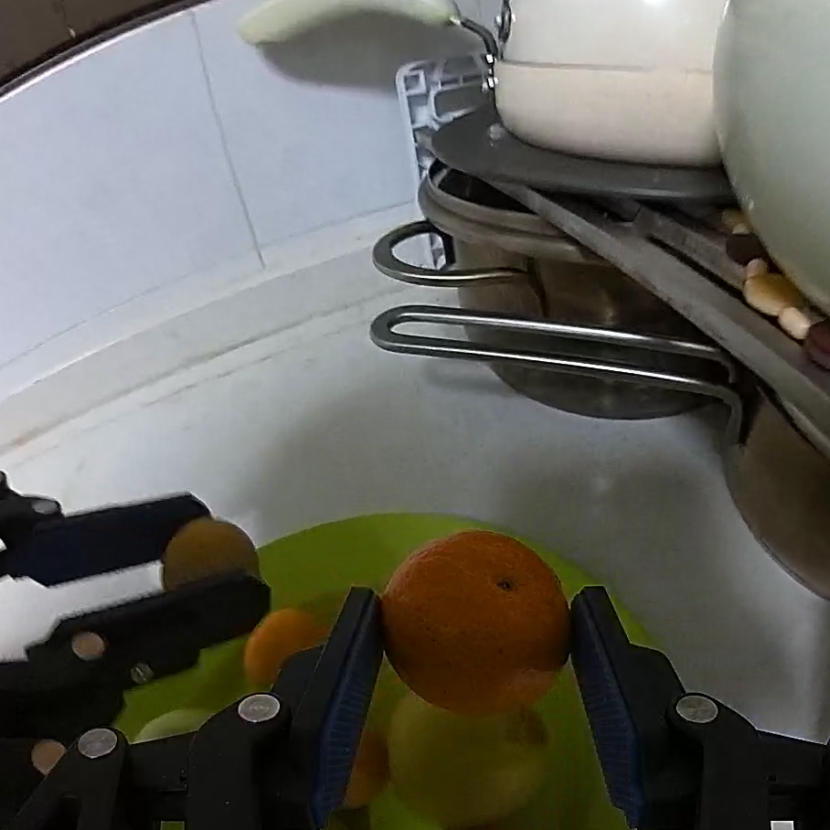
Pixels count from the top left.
If someone pokes the right side of the orange near (475, 622) from the camera's perspective, does it slide closer or farther with respect to the brownish fruit near (206, 548)?
Answer: closer
The brownish fruit near (206, 548) would fall on which page of a book spread, right or left, if the image is printed as-is?
Answer: left
